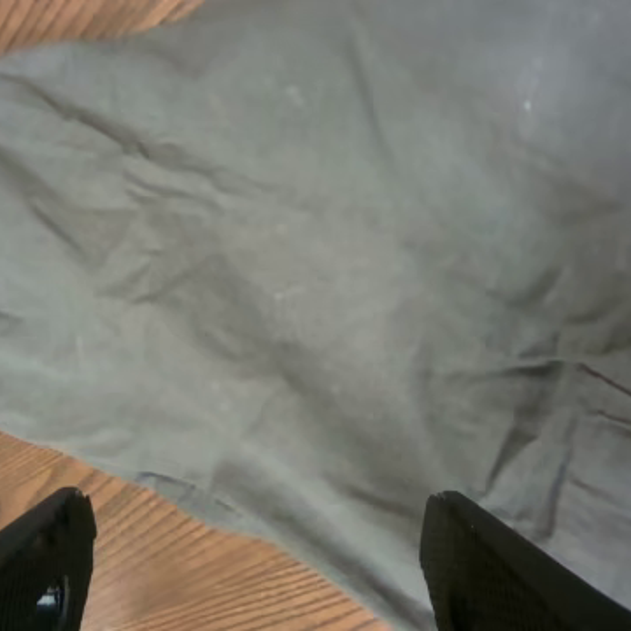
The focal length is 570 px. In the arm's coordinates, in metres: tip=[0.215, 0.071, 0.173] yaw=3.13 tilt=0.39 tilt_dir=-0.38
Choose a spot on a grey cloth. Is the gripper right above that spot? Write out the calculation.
Grey cloth: pixel (340, 256)
Where the gripper would land: (403, 281)
Error right in the image ≈ -0.030 m
Error up in the image ≈ 0.010 m
Image right, in the arm's axes = (cos(yaw), sin(yaw)) = (cos(3.13), sin(3.13)) = (-1.000, 0.012)
Image up, in the arm's axes = (-sin(yaw), cos(yaw)) = (-0.012, -1.000)
Move = error right * image right + error up * image up = -0.030 * (-1.000, 0.012) + 0.010 * (-0.012, -1.000) = (0.030, -0.010) m
Target = tip + move = (0.215, 0.071) + (0.030, -0.010) = (0.245, 0.061) m
Length of the move = sqrt(0.030^2 + (-0.010)^2) = 0.032 m
Lined up (within 0.02 m)? 0.032 >= 0.02, so no
